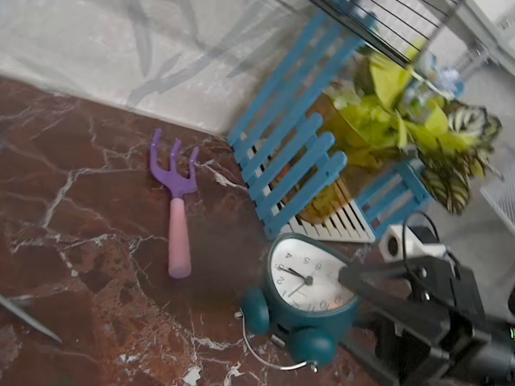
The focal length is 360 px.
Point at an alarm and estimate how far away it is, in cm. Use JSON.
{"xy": [303, 308], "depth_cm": 27.5}
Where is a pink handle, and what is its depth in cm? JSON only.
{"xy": [178, 212], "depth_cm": 45.1}
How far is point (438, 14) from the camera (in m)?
0.65
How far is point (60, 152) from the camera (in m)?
0.43
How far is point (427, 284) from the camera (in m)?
0.28
